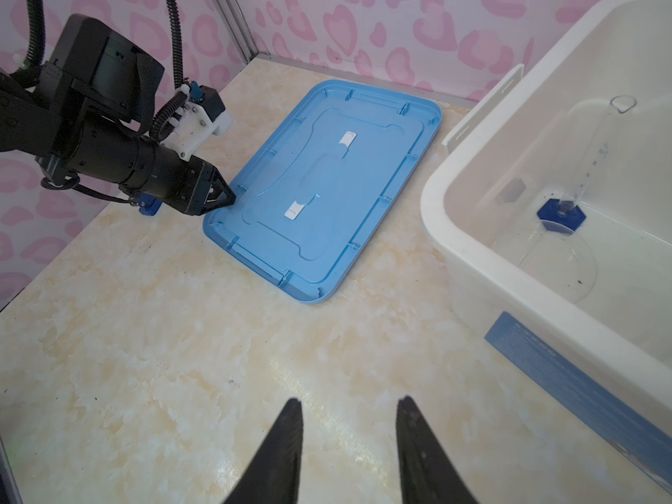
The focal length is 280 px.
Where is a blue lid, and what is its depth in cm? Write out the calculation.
Position in the image: (319, 184)
Edges: (257, 272), (383, 89)
Size in pixels = √((383 - 257)² + (272 - 89)²) = 222 px
Actual size ≈ 33.9 cm
Depth = focal length × actual size / size in pixels = 280 × 33.9 / 222 = 42.8 cm
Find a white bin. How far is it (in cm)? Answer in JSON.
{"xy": [655, 333], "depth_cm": 24.9}
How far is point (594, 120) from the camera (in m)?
0.252
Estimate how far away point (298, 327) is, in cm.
33.2
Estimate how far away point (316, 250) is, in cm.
36.7
